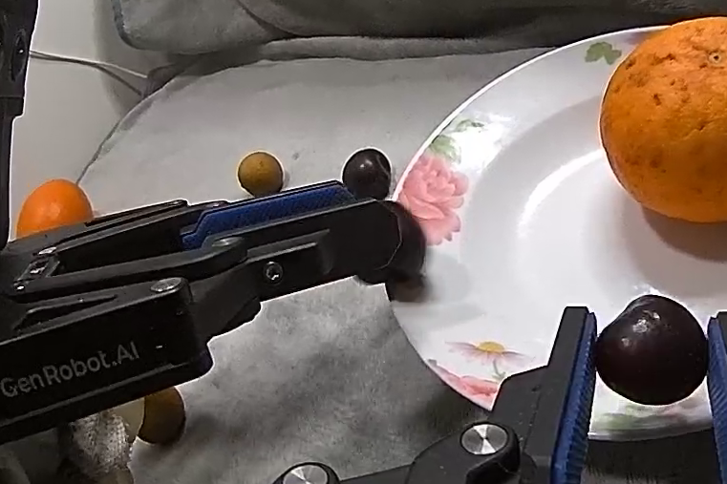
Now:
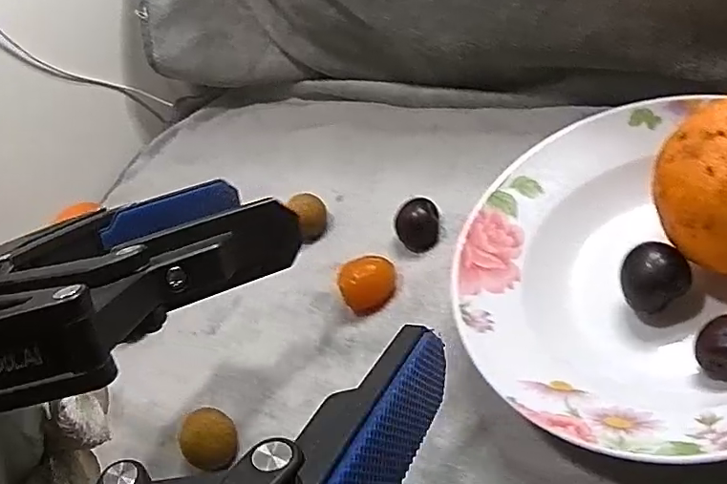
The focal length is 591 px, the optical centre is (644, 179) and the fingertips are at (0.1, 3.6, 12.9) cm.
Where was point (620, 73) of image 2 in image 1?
[586, 10]
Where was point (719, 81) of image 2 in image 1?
[688, 12]
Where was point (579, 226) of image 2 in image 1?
[530, 172]
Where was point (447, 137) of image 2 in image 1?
[407, 87]
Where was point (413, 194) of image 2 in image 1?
[362, 145]
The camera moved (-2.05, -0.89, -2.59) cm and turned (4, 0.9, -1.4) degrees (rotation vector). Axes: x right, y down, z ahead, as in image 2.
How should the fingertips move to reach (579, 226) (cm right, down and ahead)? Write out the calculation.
In image 1: (530, 172)
Lens distortion: small
Corrected for the turn = (530, 172) rotated by (-4, -0.9, 1.4) degrees = (520, 210)
Shift in x = 520 − 579 = -59 px
Pixels from centre = 520 − 644 = -124 px
Depth = (focal length × move right − pixels from centre × move ahead) / shift = (591 × (-2.05) − (-124) × (-2.59)) / (-59) = (-1211.55 − 321.16) / (-59) = -1532.71 / (-59) = 26.0 cm
Right of the camera = (x − centre x) × depth / focal length = (579 − 644) × 26.0 / 591 = -2.9 cm
Down from the camera = (y − centre y) × depth / focal length = (226 − 179) × 26.0 / 591 = 2.1 cm
Offset = (right, down, depth) − fingertips = (-2.9, 2.1, 26.0) − (0.1, 3.6, 12.9) = (-3.0, -1.5, 13.1) cm
Between the fingers? no
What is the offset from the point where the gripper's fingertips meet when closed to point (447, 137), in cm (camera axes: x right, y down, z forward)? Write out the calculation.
In image 1: (407, 87)
Lens distortion: too large to triangulate
Depth ≈ 34.2 cm
Right of the camera ≈ -11.9 cm
Down from the camera ≈ -2.5 cm
Offset = (right, down, depth) − fingertips = (-11.9, -2.5, 34.2) − (0.1, 3.6, 12.9) = (-12.0, -6.1, 21.3) cm
Between the fingers? no
